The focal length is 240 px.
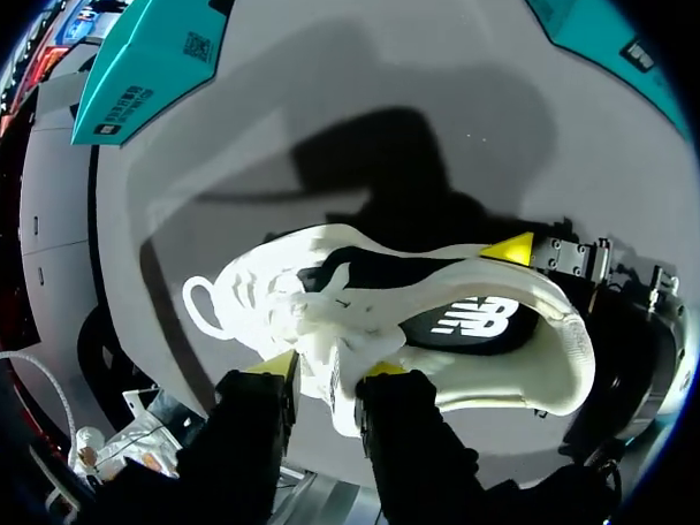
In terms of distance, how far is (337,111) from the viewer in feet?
0.605

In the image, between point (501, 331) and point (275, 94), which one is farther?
point (275, 94)

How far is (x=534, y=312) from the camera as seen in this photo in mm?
132

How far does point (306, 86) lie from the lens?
186 mm

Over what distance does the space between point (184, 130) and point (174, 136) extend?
0.095 feet

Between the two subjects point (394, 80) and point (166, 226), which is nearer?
point (394, 80)

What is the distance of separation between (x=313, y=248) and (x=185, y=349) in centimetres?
34.8

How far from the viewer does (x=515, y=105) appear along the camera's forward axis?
0.446ft

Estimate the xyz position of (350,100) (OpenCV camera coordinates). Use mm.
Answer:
(2, -141, 179)

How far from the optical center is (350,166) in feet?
0.632

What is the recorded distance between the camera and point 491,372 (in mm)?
125

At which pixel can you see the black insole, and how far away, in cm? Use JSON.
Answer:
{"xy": [471, 320], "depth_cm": 14.7}

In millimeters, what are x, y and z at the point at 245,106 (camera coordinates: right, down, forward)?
(-112, -172, 209)

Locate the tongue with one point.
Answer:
(327, 333)

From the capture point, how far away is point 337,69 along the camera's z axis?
17.4cm

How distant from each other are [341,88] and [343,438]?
39.5 centimetres

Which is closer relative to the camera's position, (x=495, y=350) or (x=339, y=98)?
(x=495, y=350)

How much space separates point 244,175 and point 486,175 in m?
0.227

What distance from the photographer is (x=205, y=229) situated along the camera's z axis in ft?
0.848
